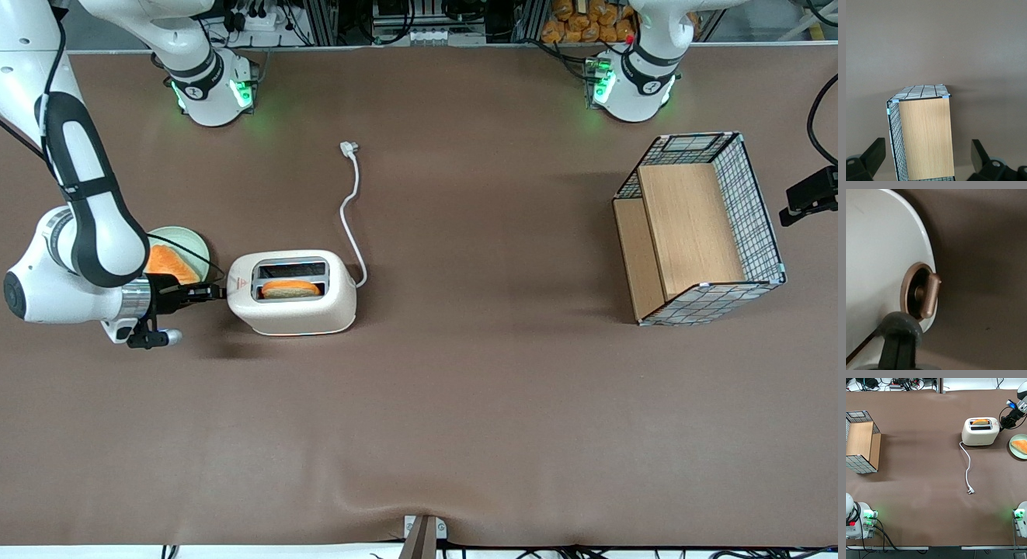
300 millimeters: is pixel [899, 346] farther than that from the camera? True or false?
False.

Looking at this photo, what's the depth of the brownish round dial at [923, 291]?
~202 millimeters.

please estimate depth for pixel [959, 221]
~210 millimeters.

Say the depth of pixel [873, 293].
~165 millimeters.

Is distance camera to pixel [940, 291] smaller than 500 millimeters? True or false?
True.

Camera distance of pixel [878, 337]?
~168 millimeters.

